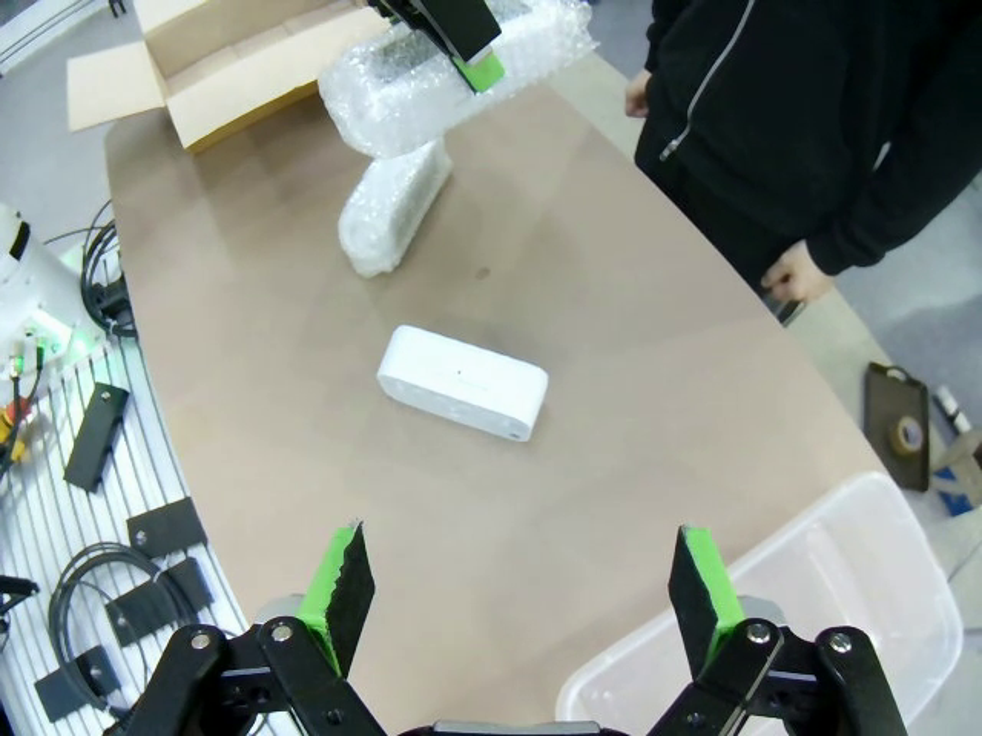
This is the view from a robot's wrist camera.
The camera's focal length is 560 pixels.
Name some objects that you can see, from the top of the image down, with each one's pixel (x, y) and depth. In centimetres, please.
1. open cardboard box: [218, 68], 71.6 cm
2. white rectangular device: [465, 384], 43.3 cm
3. black rectangular plate: [892, 394], 148.1 cm
4. black rectangular plate: [103, 414], 62.3 cm
5. tape roll: [907, 437], 140.9 cm
6. black rectangular plate: [175, 526], 57.7 cm
7. clear plastic bin: [860, 557], 42.8 cm
8. black rectangular plate: [144, 609], 53.4 cm

